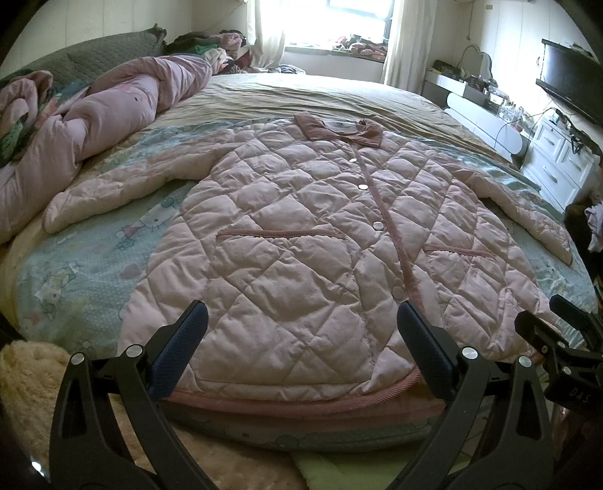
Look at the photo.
Could you estimate how far the point at (x=399, y=86) is from the camera? Roughly is fine.
About 2160 millimeters
Determine the distance from the point at (x=369, y=386) to the large pink quilted coat at (x=301, y=241). Roughly is fine.
About 157 millimeters
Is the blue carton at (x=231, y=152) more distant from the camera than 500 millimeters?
I don't see any blue carton in this image.
